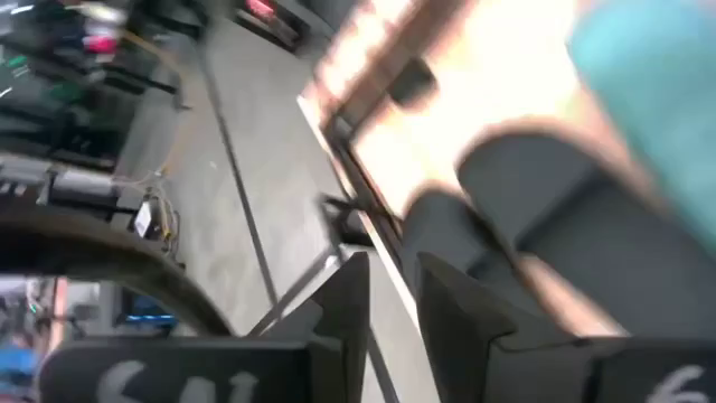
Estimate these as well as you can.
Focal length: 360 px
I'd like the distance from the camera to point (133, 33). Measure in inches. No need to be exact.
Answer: approximately 141 inches
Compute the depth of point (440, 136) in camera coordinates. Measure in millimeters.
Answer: approximately 449 millimeters
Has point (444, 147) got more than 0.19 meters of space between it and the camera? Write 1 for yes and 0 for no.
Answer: 1
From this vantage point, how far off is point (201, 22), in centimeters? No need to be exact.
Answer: approximately 365 centimeters
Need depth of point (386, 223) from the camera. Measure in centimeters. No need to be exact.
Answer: approximately 47 centimeters
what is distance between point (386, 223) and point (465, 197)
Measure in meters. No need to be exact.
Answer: approximately 0.16 meters
